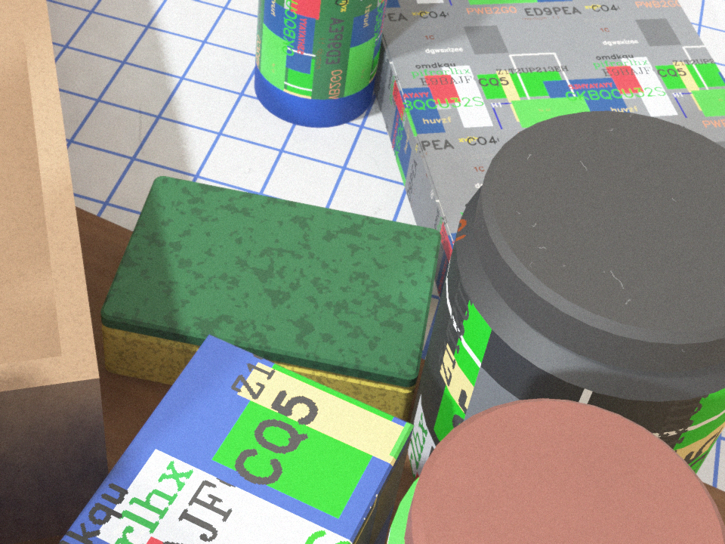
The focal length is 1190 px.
Along the camera's viewing axis, the jar at pixel (x=587, y=282) is 28.0 centimetres out.
Between the sponge at pixel (x=273, y=290) and the spot at (x=168, y=82), the nearer to the camera turns out to be the sponge at pixel (x=273, y=290).
The image puts the spot at (x=16, y=129) at a depth of 45.5 centimetres.
Relative to the spot at (x=522, y=185), the spot at (x=400, y=99) is further back by 15.8 centimetres.
Along the camera's viewing axis, the spot at (x=155, y=230) is 39.2 centimetres out.
The actual distance between the jar at pixel (x=587, y=282) and the sponge at pixel (x=273, y=290) is close to 13.0 centimetres.
